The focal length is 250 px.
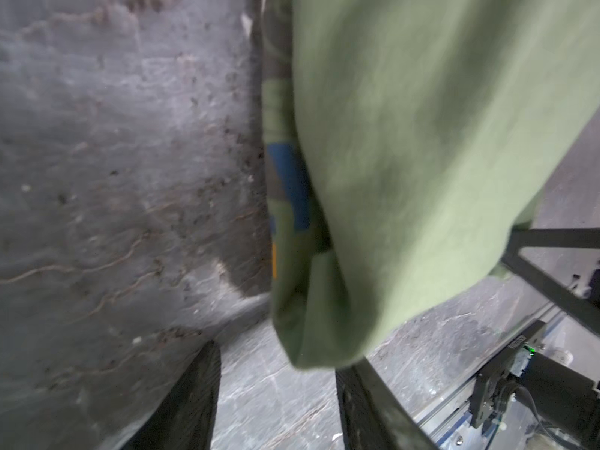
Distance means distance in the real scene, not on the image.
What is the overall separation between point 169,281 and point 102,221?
2.6 cm

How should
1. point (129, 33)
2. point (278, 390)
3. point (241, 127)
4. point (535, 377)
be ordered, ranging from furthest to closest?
1. point (535, 377)
2. point (278, 390)
3. point (241, 127)
4. point (129, 33)

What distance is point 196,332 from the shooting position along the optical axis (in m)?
0.090

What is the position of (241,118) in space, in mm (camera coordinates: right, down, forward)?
(-20, -33, 81)

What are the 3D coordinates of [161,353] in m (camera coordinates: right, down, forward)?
(-0.048, 0.041, 0.084)

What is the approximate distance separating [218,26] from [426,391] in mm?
277

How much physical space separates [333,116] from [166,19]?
0.168 feet

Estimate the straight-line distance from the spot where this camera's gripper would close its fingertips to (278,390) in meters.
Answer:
0.038

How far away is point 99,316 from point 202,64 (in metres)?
0.076

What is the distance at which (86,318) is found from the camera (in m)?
0.068

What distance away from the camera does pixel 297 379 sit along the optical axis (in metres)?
0.129

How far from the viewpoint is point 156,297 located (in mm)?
79

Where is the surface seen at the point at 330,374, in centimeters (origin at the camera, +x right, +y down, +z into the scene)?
(1.6, 7.7, 14.4)

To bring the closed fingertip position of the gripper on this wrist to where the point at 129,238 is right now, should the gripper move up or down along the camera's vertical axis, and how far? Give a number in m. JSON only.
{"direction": "up", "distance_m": 0.044}

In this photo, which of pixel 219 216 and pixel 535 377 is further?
pixel 535 377

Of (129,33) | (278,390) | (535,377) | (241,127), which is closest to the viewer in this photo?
(129,33)

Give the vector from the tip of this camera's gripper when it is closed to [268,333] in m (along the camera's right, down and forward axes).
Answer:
(-0.005, -0.003, 0.015)

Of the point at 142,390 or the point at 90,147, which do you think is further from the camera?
the point at 142,390

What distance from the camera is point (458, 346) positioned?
249mm

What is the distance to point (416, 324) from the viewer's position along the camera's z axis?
19.1 centimetres

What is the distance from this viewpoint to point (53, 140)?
0.183ft

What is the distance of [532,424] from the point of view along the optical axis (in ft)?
1.900

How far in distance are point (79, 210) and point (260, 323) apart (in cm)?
7.4

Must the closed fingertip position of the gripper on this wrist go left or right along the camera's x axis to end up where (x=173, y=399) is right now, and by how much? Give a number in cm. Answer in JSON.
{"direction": "left", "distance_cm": 2.6}

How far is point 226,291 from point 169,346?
25 mm

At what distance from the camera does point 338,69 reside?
6.3 centimetres
